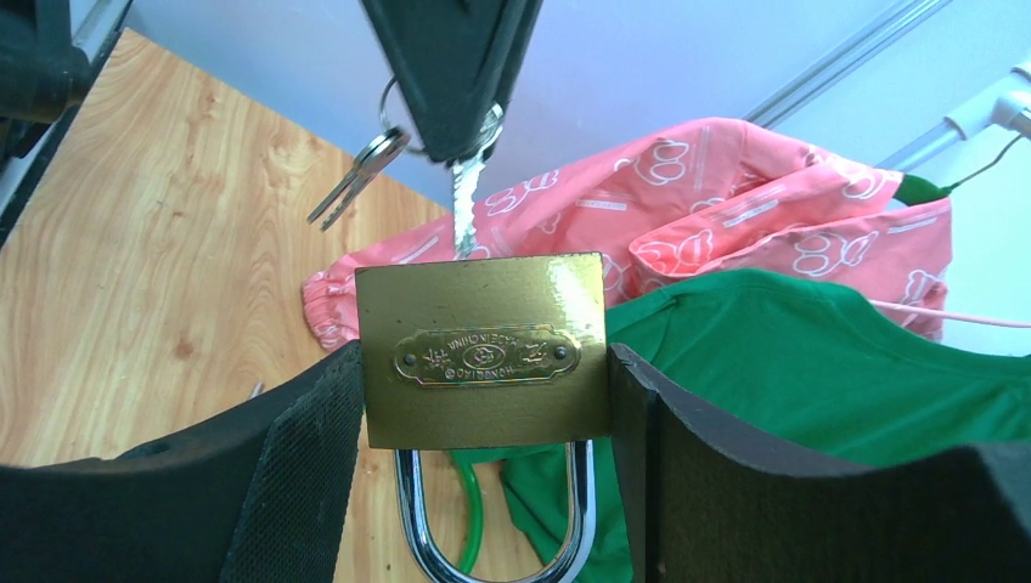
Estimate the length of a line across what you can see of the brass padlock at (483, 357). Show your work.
Physical span ≈ 4.9 cm
Edges: (478, 260), (489, 446)
Apparent span = √((489 − 478)² + (446 − 260)²) = 186 px
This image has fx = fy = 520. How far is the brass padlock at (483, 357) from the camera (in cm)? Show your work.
Depth = focal length × physical span ÷ apparent span = 520 × 4.9 ÷ 186 = 13.7 cm
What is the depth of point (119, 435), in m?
0.324
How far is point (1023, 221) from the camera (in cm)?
57.6
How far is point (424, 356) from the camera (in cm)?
13.7
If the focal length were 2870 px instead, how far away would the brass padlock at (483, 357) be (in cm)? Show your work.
Depth = focal length × physical span ÷ apparent span = 2870 × 4.9 ÷ 186 = 75.6 cm
